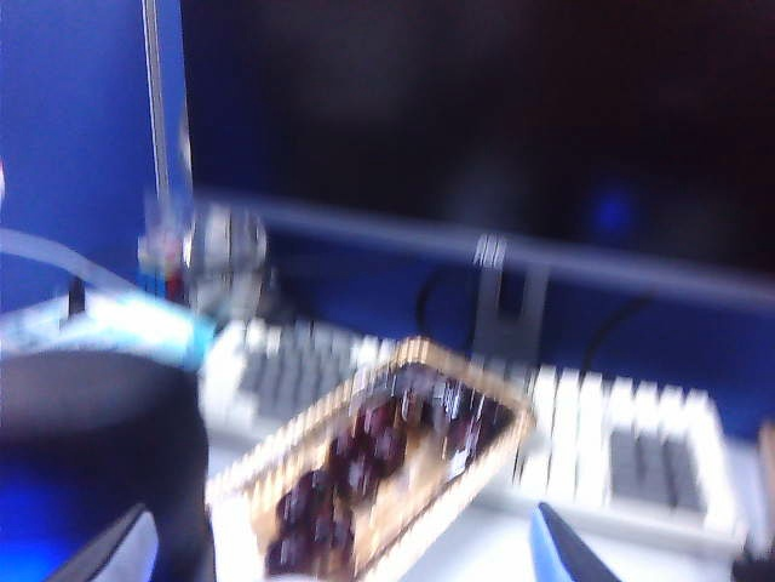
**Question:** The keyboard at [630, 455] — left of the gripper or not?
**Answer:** Nope.

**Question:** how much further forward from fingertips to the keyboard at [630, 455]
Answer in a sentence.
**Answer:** Depth-wise, along the approach, the keyboard at [630, 455] lies in front of the fingers by 8.9 inches.

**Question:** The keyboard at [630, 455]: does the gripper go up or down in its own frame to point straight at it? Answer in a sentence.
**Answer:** In the gripper's own frame, pointing straight at the keyboard at [630, 455] requires the gripper to move down.

